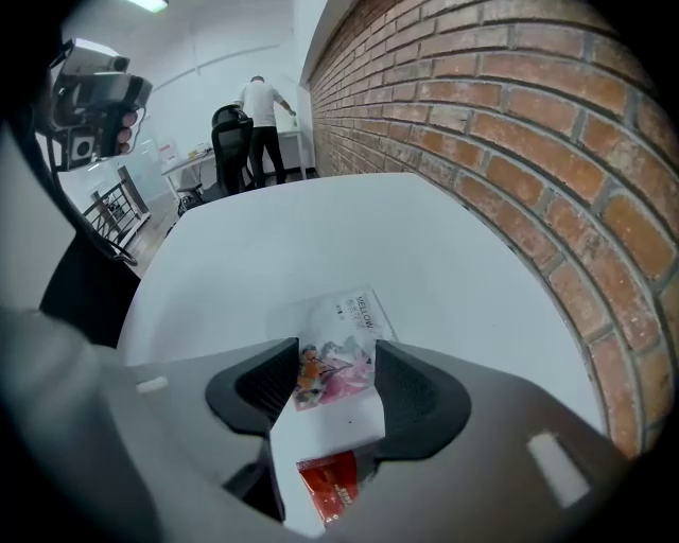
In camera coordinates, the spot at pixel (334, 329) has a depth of 5in.
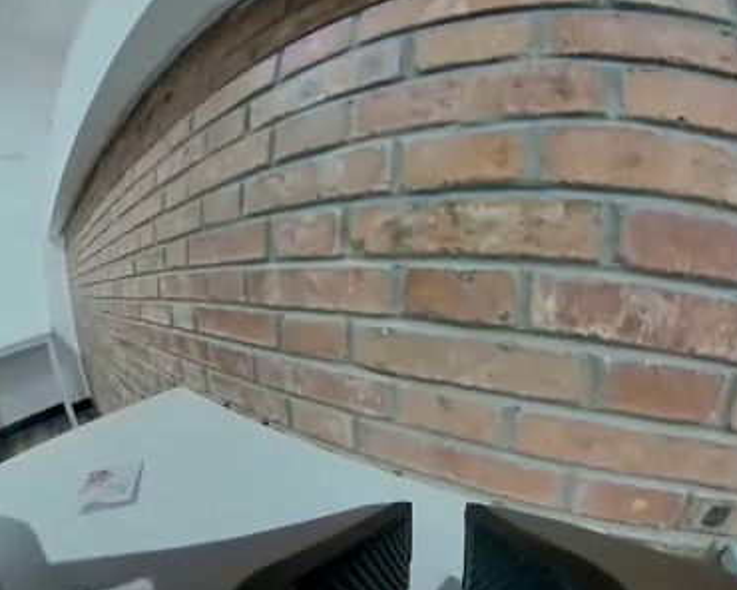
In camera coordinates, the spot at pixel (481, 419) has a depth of 10in.
